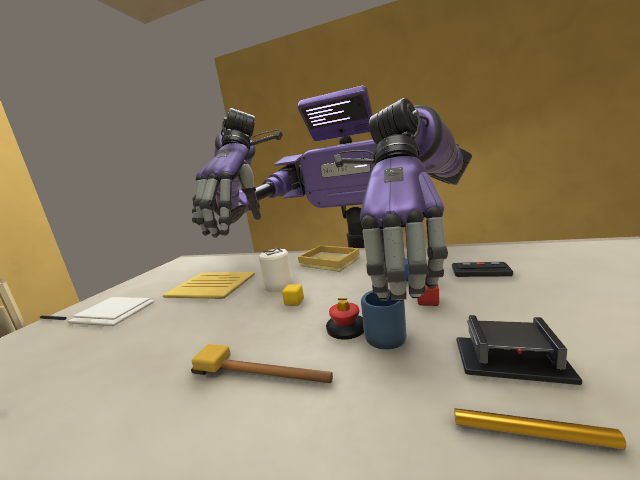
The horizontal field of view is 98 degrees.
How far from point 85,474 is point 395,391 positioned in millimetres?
496

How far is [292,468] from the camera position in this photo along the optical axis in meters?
0.381

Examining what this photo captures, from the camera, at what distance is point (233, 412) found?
0.487 metres

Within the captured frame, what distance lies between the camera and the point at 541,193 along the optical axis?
3.289 metres

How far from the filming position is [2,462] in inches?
17.84

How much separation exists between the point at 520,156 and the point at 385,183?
365.4cm

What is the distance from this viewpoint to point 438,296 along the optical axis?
0.718 m

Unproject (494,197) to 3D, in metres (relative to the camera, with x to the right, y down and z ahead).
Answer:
(2.176, -0.530, 3.443)

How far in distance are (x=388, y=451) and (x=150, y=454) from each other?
0.365m

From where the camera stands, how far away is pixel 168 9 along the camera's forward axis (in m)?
2.692

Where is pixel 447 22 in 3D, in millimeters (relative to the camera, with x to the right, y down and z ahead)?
(1428, -2437, 3093)

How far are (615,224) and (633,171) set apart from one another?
591mm

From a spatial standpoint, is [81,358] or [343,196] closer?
[81,358]

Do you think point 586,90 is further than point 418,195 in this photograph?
Yes

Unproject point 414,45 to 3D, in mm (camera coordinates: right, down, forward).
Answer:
(1110, -2284, 3242)

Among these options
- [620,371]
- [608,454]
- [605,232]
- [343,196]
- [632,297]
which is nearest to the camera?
[608,454]

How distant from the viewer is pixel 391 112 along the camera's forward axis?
0.559 m

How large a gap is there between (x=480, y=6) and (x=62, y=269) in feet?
15.078

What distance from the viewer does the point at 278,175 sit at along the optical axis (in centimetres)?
152.4

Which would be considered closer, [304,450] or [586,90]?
[304,450]

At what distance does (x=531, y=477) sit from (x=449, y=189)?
11.982 feet

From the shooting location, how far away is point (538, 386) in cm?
45.3

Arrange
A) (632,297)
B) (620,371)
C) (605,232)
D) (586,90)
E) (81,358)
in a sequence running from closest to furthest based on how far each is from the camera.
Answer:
(620,371), (632,297), (81,358), (586,90), (605,232)
